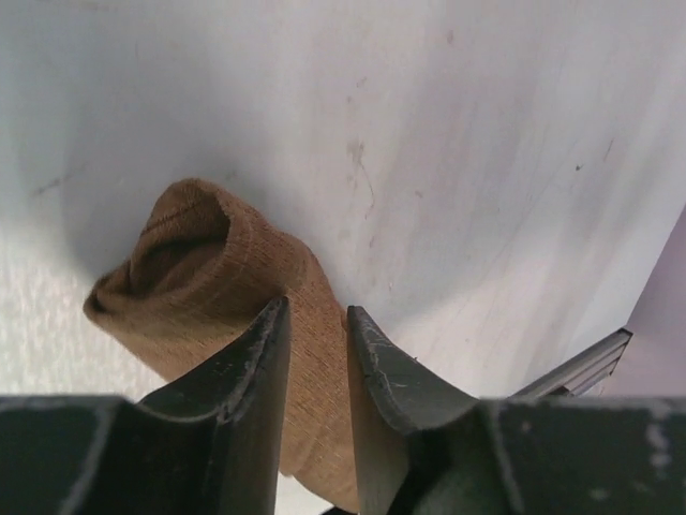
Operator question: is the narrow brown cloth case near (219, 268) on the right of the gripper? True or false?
False.
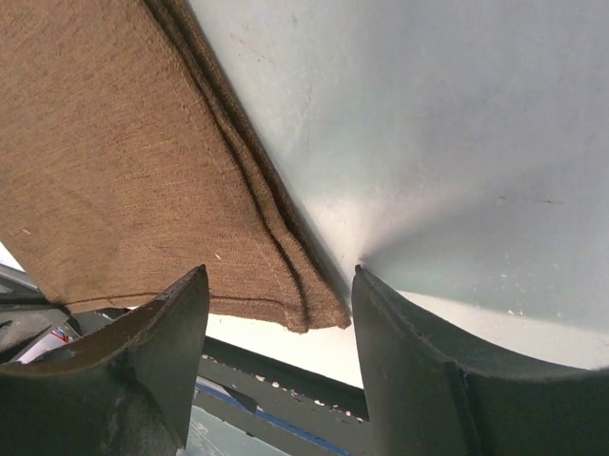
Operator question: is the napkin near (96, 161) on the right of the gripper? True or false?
False.
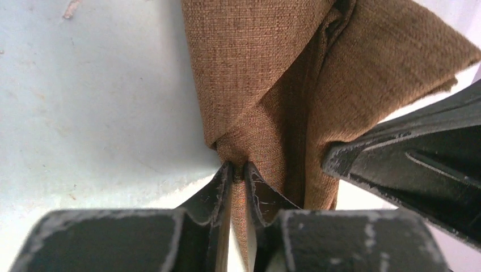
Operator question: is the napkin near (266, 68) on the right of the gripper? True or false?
True.
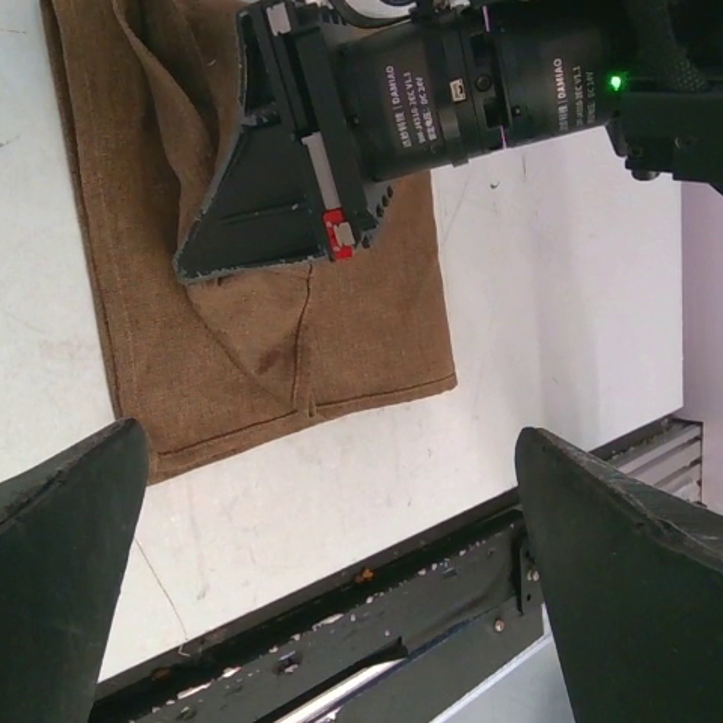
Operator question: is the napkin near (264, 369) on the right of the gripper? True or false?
False.
